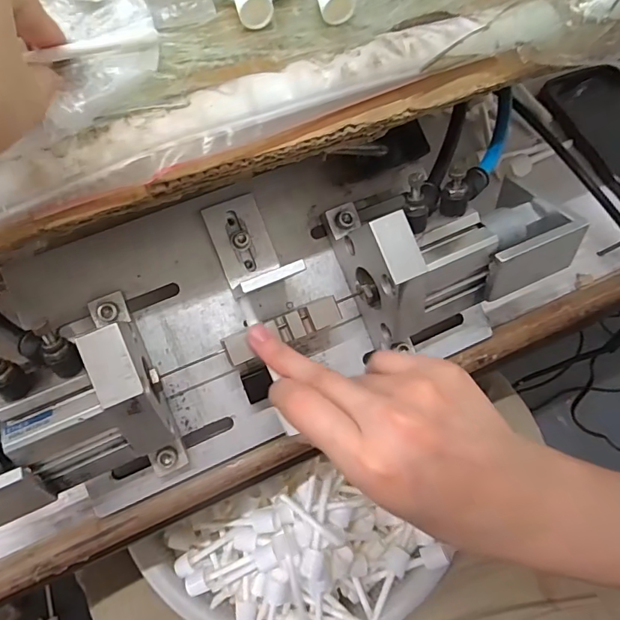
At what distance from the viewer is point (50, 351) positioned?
0.20 m

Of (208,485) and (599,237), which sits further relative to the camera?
(599,237)

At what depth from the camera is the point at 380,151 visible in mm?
276

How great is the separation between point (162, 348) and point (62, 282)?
7.4cm

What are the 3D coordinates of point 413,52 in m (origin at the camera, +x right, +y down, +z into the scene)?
(0.047, -0.121, 0.212)

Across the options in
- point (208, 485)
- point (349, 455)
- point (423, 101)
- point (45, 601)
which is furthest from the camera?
point (45, 601)

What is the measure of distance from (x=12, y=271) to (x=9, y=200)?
0.10 metres

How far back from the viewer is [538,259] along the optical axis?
276 millimetres

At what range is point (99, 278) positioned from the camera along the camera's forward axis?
0.27m

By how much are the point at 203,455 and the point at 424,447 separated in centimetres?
14.3

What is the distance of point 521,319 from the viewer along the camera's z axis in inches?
13.62

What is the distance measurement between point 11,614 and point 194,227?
0.93 m

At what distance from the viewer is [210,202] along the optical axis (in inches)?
11.01

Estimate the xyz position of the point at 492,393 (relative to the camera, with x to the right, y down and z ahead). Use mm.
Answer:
(214, 97, 578)

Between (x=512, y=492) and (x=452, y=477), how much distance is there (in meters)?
0.03

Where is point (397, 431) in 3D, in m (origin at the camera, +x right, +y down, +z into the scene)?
(0.035, 0.050, 0.199)

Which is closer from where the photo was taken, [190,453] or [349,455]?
[349,455]

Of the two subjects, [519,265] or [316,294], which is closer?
[519,265]

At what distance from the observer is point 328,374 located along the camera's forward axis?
0.23 metres

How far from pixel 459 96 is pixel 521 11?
51 millimetres

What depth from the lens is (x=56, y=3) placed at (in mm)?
213

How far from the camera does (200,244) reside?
0.923ft

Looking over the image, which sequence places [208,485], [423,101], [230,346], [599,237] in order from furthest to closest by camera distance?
1. [599,237]
2. [208,485]
3. [230,346]
4. [423,101]
